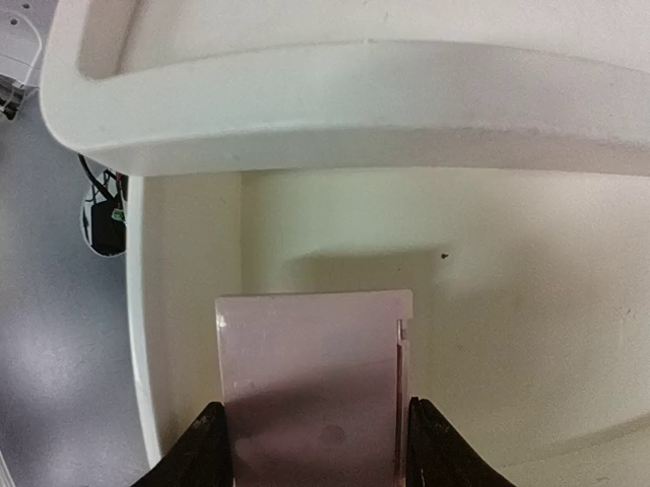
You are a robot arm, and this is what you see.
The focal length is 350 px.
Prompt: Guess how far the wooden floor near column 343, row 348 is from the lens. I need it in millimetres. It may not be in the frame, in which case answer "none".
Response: none

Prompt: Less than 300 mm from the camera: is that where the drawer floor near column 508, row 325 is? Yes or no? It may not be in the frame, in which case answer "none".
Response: Yes.

